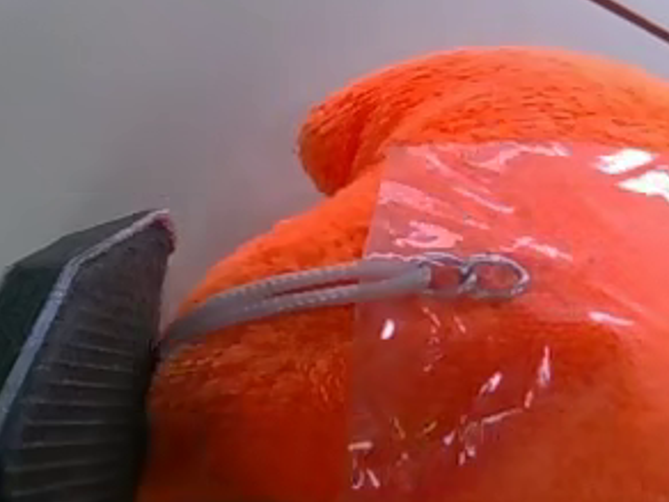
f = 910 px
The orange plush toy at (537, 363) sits 3.0 inches from the camera.
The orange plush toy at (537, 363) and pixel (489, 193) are 0.7 inches apart.
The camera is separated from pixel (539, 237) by 3.3 inches.
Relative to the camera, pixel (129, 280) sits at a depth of 3.6 inches.
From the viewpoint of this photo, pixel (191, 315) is 3.5 inches away.
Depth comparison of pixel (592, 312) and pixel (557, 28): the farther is pixel (557, 28).
